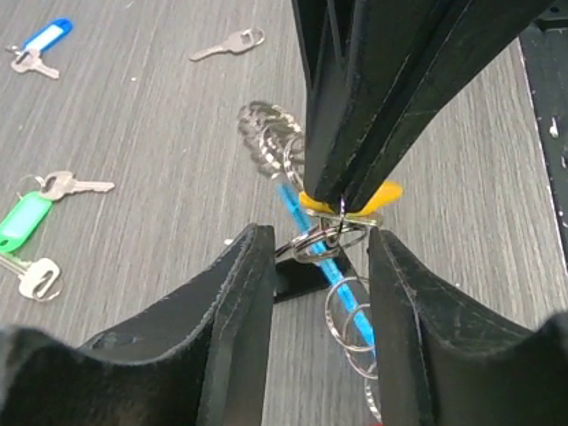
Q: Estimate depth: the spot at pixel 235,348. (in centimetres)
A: 8.6 centimetres
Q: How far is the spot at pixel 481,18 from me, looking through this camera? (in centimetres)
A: 9.1 centimetres
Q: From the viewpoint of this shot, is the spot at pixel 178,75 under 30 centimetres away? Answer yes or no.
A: No
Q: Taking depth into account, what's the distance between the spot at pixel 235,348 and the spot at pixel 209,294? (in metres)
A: 0.014 metres
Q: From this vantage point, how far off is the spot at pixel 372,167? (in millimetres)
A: 124 millimetres
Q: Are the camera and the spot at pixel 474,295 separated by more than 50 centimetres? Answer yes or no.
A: No
